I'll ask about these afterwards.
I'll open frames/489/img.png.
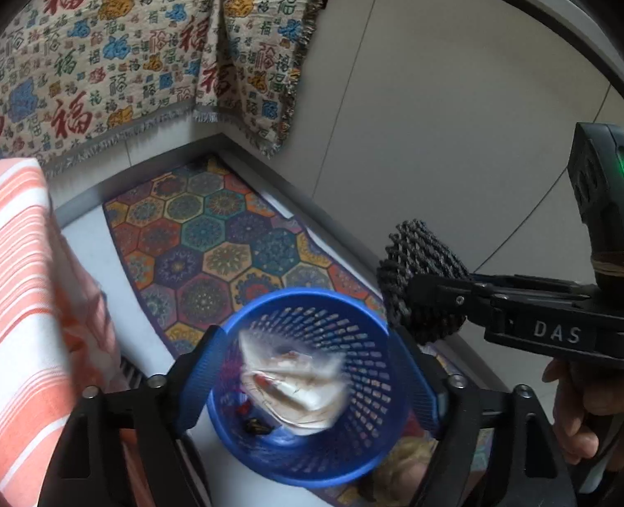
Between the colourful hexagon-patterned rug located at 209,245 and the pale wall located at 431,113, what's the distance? 596 mm.
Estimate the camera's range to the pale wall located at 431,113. 353 mm.
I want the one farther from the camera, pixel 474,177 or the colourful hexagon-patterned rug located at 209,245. The colourful hexagon-patterned rug located at 209,245.
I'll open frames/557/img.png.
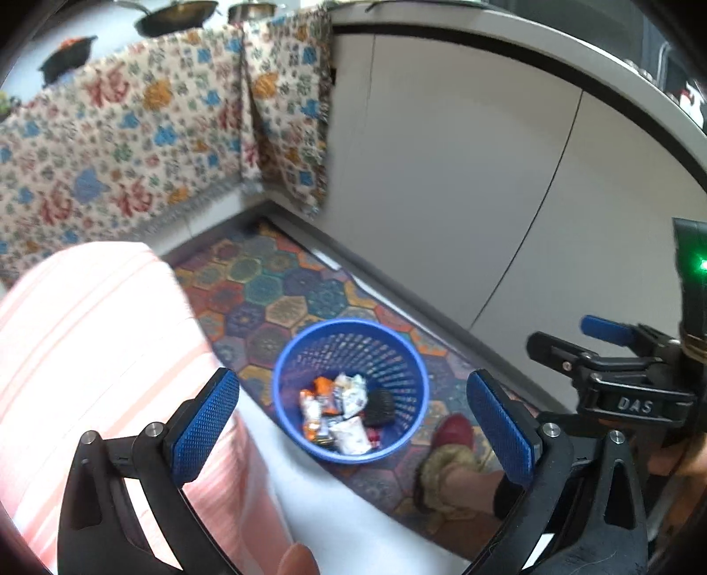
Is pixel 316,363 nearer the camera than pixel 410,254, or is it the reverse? Pixel 316,363.
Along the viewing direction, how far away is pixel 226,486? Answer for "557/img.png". 139 mm.
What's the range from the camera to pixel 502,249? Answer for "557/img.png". 477 mm.
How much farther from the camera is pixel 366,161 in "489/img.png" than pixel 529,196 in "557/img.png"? 129 mm.
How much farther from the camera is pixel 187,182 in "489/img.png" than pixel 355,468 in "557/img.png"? 267 mm.
